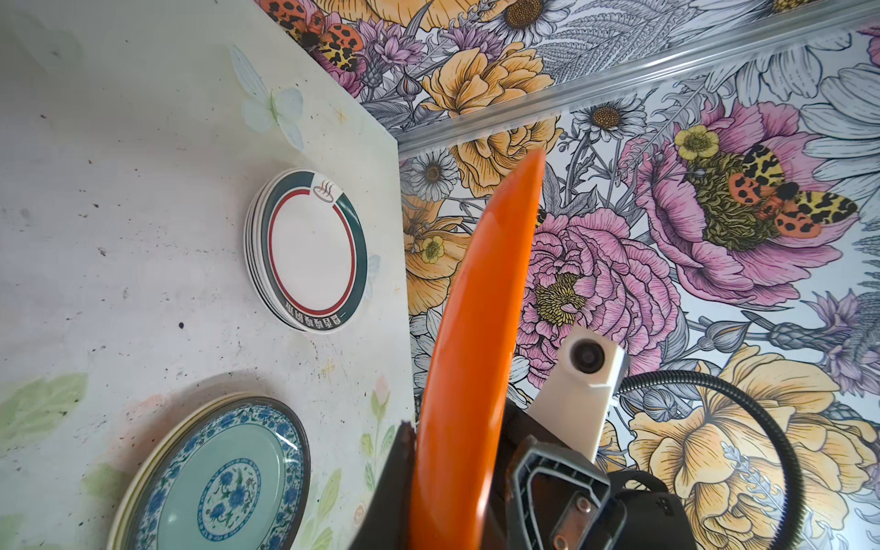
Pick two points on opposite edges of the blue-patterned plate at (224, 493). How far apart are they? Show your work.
Physical size: about 14.0 cm
Opposite edges: (152, 473), (309, 473)
Apparent size = 309 - 152 = 157 px
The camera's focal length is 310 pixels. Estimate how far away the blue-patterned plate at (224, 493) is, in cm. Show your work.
Distance = focal length * physical size / apparent size = 310 * 14.0 / 157 = 27.6 cm
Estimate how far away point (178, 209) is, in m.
0.267
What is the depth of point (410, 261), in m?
0.737
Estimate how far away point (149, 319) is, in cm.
23.9
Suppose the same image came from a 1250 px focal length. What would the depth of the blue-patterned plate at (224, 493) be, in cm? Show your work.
Distance = focal length * physical size / apparent size = 1250 * 14.0 / 157 = 111.5 cm
